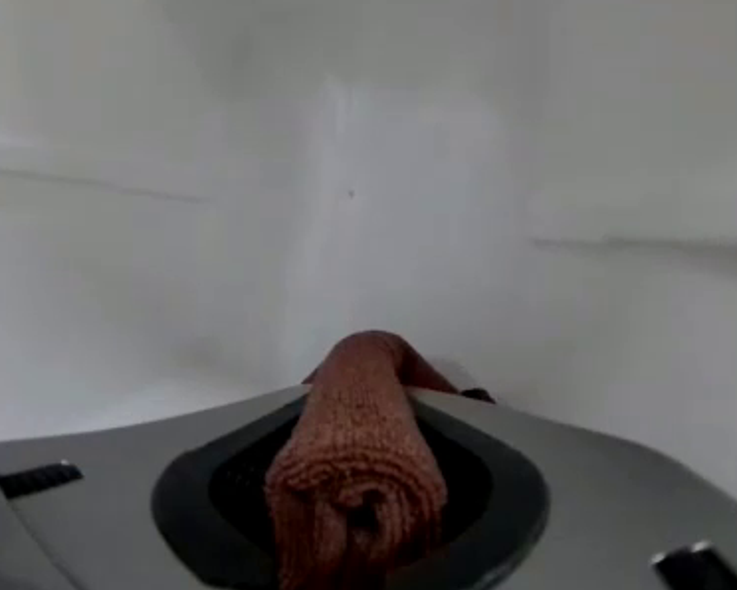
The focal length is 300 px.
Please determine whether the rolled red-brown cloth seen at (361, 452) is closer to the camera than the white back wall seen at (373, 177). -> Yes
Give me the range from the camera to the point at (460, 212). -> 0.150 m
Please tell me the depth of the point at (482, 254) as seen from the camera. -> 0.152 m
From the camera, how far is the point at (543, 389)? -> 0.158 m
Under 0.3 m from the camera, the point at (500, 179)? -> Yes
